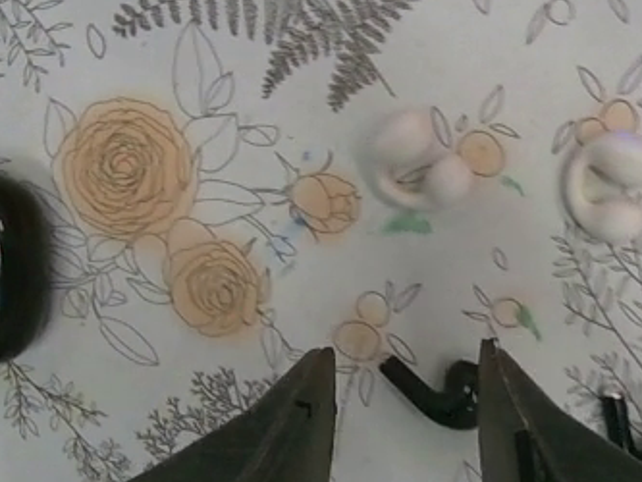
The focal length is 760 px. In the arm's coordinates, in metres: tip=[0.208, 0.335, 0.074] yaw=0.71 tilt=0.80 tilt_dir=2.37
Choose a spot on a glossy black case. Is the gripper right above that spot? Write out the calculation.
Glossy black case: pixel (2, 241)
Going straight down, the gripper lands at: (429, 322)
Offset right in the image ≈ -0.109 m
Offset up in the image ≈ 0.022 m
Image right, in the arm's axes = (cos(yaw), sin(yaw)) = (cos(0.71), sin(0.71)) = (0.758, 0.652)
Image up, in the arm's axes = (-sin(yaw), cos(yaw)) = (-0.652, 0.758)
Move = offset right * image right + offset up * image up = -0.109 * (0.758, 0.652) + 0.022 * (-0.652, 0.758) = (-0.097, -0.054) m
New position = tip + move = (0.208, 0.335) + (-0.097, -0.054) = (0.111, 0.281) m
Distance to move = sqrt((-0.097)^2 + (-0.054)^2) = 0.111 m
Lined up (within 0.02 m)? 0.111 >= 0.02, so no
